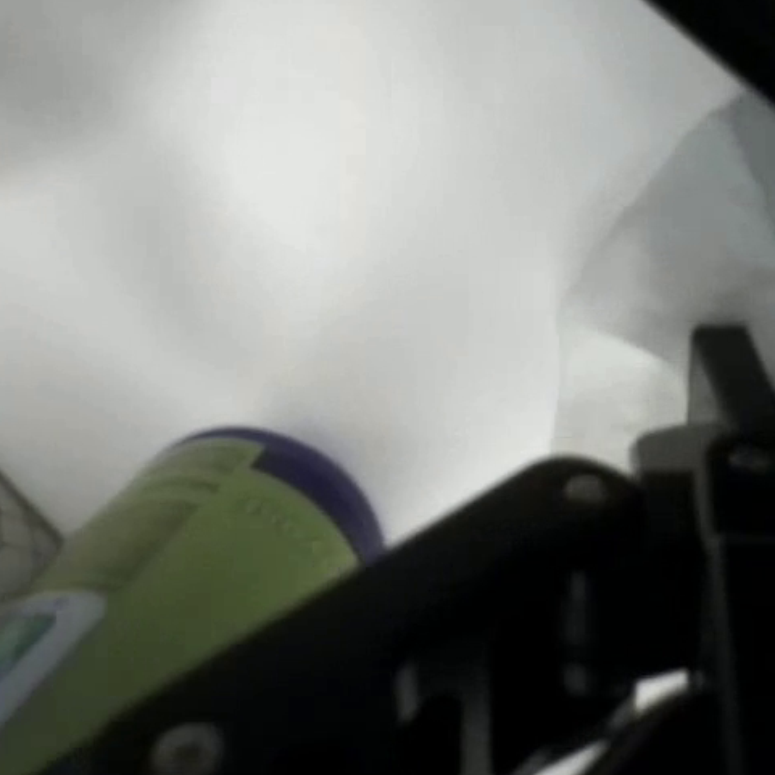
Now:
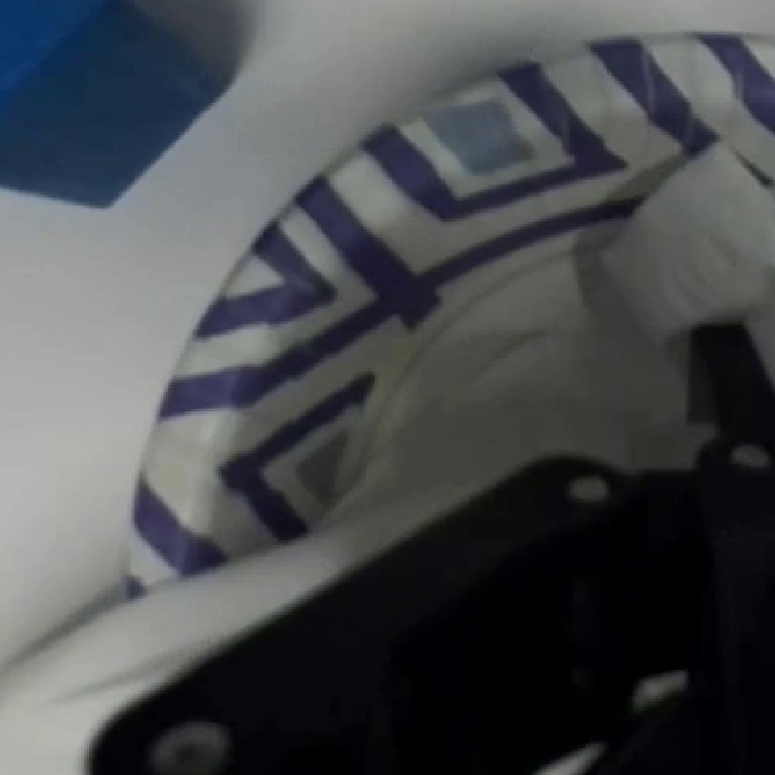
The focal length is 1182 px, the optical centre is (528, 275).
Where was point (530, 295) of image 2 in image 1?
out of view
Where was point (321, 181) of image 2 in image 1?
out of view
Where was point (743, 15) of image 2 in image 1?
out of view
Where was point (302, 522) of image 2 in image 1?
out of view
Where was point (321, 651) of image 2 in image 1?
on the gripper
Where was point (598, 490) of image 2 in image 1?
on the gripper
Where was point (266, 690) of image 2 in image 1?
on the gripper
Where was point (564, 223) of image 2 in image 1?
out of view
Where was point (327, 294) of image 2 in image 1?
out of view
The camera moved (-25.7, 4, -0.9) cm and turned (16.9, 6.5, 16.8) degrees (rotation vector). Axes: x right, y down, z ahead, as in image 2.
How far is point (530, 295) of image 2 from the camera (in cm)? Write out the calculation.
Match in image 1: out of view, so can't triangulate
Estimated depth ≈ 18.7 cm
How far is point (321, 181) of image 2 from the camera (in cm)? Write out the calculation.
Match in image 1: out of view, so can't triangulate
Estimated depth ≈ 17.4 cm
